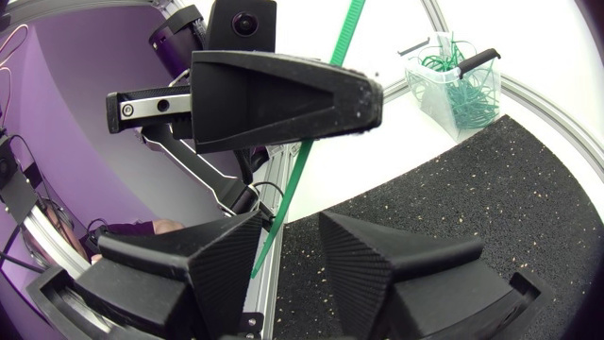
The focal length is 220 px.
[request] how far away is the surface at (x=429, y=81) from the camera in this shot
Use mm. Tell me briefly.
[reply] The surface at (x=429, y=81) sits 342 mm from the camera.
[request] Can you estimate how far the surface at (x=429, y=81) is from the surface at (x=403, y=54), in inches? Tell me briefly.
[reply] From the surface at (x=403, y=54) to the surface at (x=429, y=81) it is 7.6 in.
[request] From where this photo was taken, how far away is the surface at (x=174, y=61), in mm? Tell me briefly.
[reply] The range from the camera to the surface at (x=174, y=61) is 157 mm.
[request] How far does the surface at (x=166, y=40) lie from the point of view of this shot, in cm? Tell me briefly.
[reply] Along the camera's viewing axis, the surface at (x=166, y=40) is 14.4 cm out.
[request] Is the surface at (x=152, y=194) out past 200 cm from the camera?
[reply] no
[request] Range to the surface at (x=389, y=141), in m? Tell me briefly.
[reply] The surface at (x=389, y=141) has a depth from the camera of 0.511 m.
